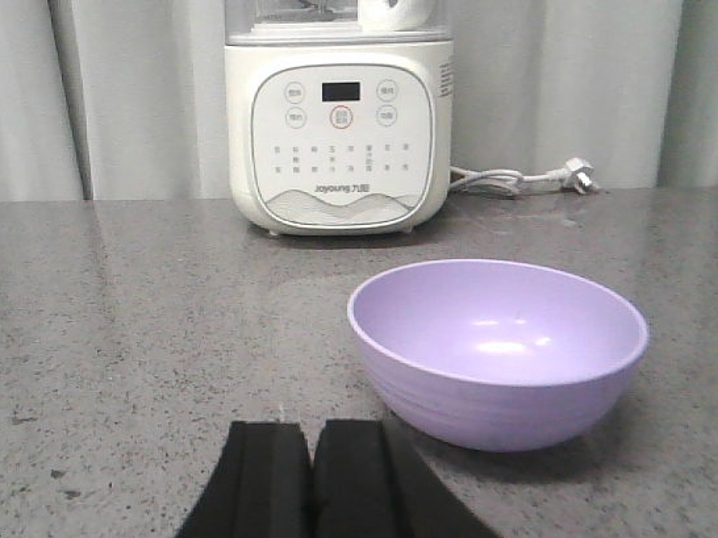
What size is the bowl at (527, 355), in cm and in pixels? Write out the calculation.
Physical size ≈ 11.5 cm
Opposite edges: (362, 355), (641, 355)
Size in pixels = 641 - 362 = 279 px
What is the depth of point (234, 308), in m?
0.47
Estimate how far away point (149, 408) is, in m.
0.35
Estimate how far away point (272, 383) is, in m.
0.37
